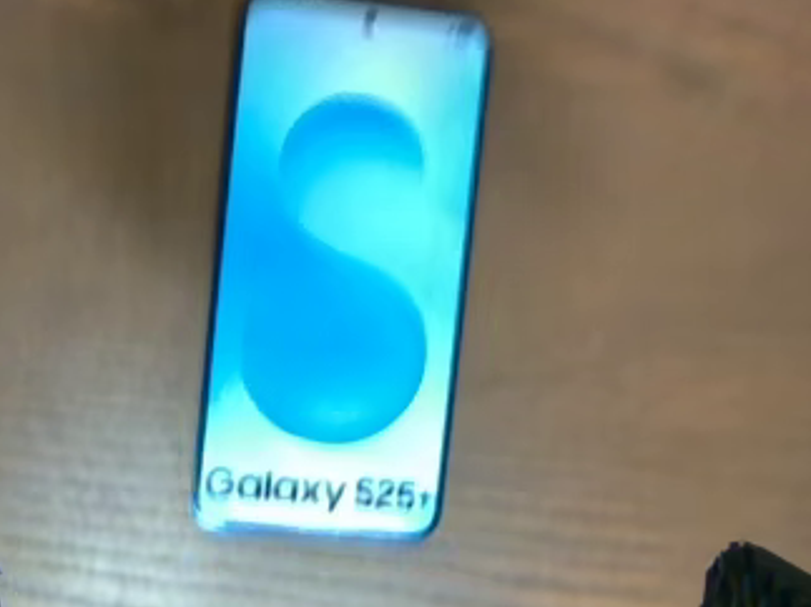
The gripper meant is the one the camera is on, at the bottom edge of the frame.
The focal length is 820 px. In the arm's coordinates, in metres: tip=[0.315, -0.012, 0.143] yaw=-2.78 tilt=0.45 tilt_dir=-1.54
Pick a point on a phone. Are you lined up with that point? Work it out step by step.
Phone: at (365, 73)
Where the gripper would land: (265, 401)
Error right in the image ≈ 0.029 m
Error up in the image ≈ 0.096 m
Image right, in the arm's axes = (cos(yaw), sin(yaw)) = (cos(-2.78), sin(-2.78)) = (-0.935, -0.354)
Image up, in the arm's axes = (-sin(yaw), cos(yaw)) = (0.354, -0.935)
Move = error right * image right + error up * image up = 0.029 * (-0.935, -0.354) + 0.096 * (0.354, -0.935) = (0.007, -0.100) m
Target = tip + move = (0.315, -0.012) + (0.007, -0.100) = (0.322, -0.112) m
Length of the move = sqrt(0.007^2 + (-0.100)^2) = 0.100 m
Lined up (within 0.02 m)? 0.100 >= 0.02, so no
